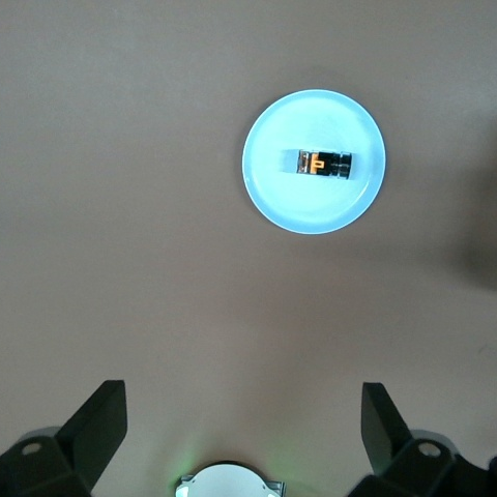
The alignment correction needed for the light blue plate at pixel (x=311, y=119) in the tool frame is 64 mm right and 203 mm up.
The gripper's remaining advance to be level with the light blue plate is 373 mm.
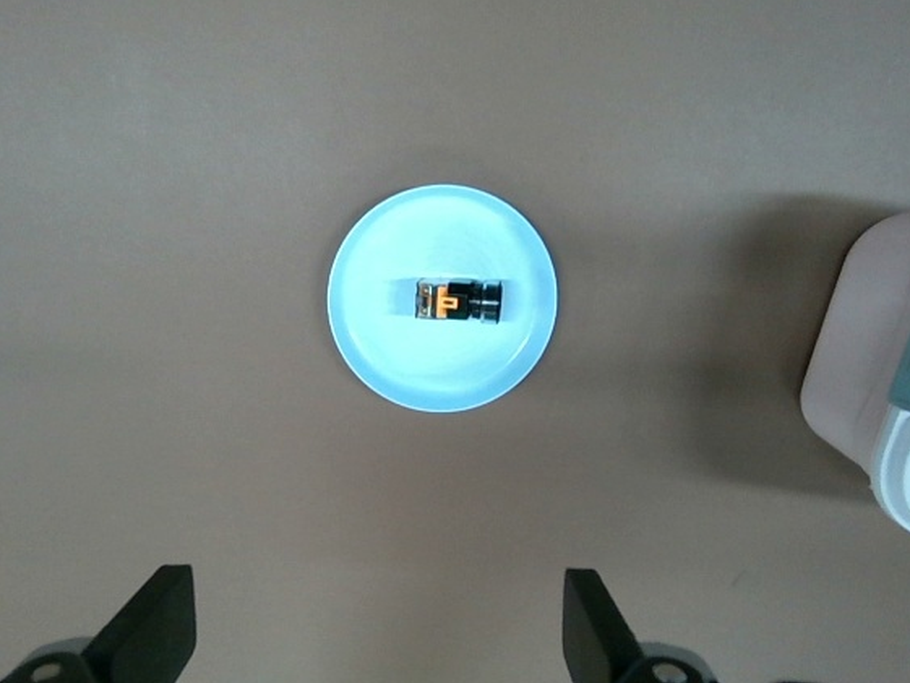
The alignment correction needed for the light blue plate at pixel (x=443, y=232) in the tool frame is 30 mm right and 139 mm up.
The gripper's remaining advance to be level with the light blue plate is 357 mm.
